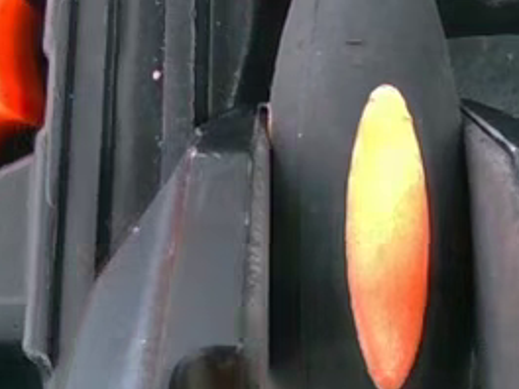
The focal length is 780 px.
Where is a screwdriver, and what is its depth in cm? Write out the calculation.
Location: (366, 266)
Edges: (278, 67), (449, 67)
Size in the image = 449 − 278 = 171 px
Real size ≈ 1.8 cm
Distance = focal length × real size / size in the image = 780 × 1.8 / 171 = 8.2 cm
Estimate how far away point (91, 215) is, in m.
0.094
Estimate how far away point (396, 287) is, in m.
0.075
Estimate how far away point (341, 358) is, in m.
0.076
